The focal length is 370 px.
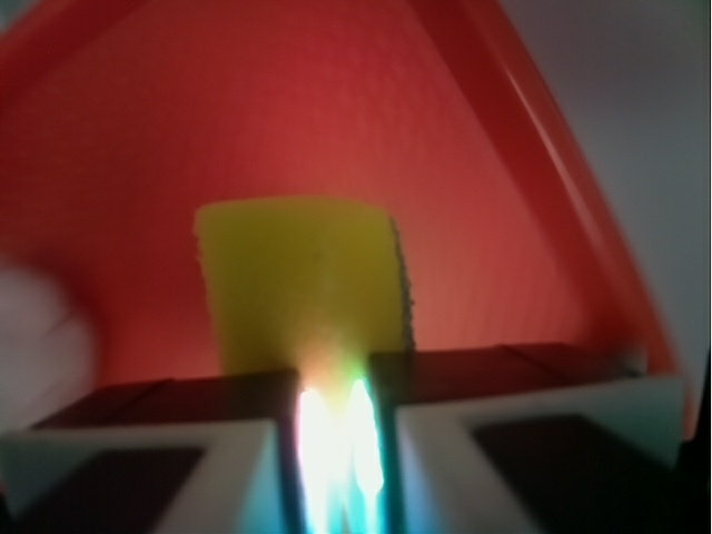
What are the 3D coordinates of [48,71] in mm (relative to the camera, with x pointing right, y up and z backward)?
(-103, 71, -118)

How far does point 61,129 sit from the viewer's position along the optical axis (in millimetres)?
121

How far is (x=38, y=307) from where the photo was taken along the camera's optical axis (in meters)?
0.124

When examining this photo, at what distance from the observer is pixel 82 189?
12.3 cm

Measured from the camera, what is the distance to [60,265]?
12.5 centimetres

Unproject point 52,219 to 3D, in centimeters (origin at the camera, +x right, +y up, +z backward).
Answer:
(-10.1, 1.9, -12.4)

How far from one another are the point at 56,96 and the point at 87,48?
0.020 meters

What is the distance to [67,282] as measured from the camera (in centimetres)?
12.6

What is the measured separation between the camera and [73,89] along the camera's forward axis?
0.392ft

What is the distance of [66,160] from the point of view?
12.2cm

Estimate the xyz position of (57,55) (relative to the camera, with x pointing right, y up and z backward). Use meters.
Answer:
(-0.099, 0.077, -0.118)

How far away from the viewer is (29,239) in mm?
123

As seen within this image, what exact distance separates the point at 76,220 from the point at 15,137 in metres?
0.039

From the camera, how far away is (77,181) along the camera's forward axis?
123 mm
